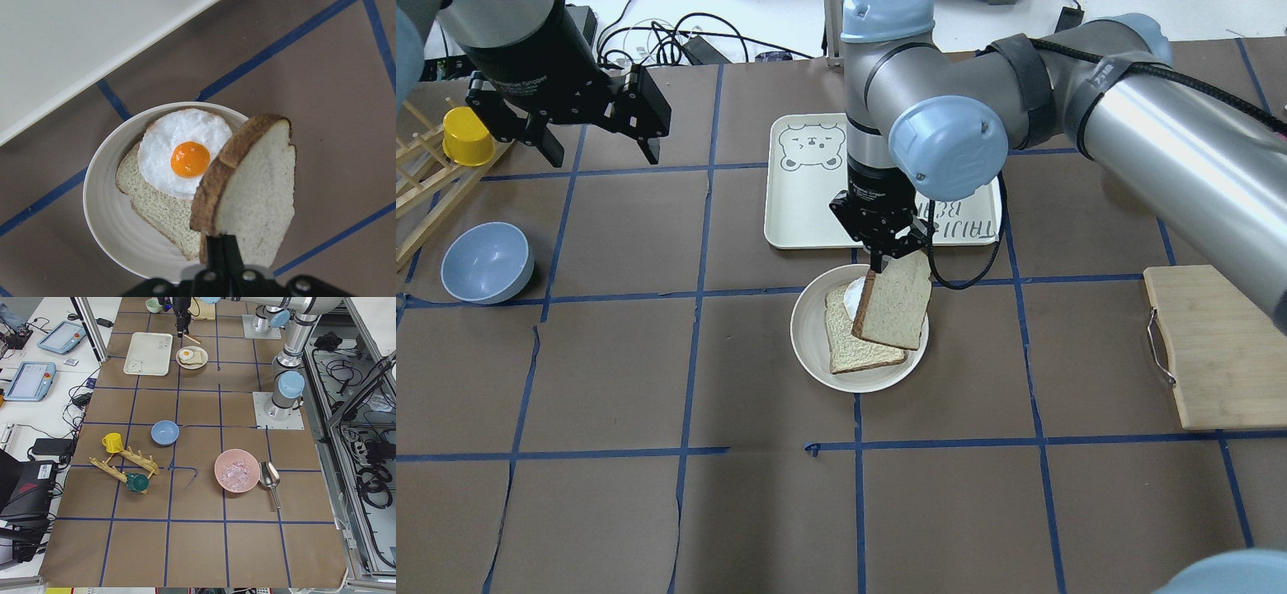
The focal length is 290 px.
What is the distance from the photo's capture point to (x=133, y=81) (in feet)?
0.856

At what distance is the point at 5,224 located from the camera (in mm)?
294

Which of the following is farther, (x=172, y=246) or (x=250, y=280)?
(x=172, y=246)

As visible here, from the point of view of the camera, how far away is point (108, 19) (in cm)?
24.0

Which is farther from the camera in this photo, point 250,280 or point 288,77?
point 288,77

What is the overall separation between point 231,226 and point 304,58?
0.187m

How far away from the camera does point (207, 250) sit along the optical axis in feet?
0.467

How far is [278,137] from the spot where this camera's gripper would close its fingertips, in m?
0.075

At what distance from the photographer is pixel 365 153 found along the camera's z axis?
311 millimetres

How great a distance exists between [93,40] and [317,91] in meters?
0.212

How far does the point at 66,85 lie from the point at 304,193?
0.871 ft

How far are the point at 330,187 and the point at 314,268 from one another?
11.2 cm

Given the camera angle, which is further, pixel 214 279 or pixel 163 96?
pixel 163 96

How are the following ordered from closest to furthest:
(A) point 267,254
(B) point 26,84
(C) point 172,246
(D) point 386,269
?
(A) point 267,254
(B) point 26,84
(C) point 172,246
(D) point 386,269

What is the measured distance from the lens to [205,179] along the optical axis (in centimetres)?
15.5

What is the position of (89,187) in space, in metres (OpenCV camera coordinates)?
(-0.101, 0.036, 0.263)

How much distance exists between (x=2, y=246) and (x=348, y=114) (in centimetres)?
38.7

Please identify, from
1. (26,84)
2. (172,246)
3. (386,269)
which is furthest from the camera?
(386,269)

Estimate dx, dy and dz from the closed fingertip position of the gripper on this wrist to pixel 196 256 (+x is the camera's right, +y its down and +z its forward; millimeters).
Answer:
(-15, 58, 149)

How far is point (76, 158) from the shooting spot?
27.9 cm

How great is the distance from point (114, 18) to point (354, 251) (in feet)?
1.220

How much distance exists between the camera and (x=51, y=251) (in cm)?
31.1

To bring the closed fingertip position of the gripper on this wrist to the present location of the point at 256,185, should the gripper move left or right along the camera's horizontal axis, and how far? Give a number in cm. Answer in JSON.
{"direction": "right", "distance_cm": 2.2}

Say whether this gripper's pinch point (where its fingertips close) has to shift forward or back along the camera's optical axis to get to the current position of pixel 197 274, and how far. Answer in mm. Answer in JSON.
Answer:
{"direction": "back", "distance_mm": 43}

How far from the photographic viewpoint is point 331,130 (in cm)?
29.8

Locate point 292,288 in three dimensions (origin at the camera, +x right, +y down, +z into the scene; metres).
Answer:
(0.034, 0.050, 0.104)

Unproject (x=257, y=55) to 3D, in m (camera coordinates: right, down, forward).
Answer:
(0.053, -0.086, 0.265)
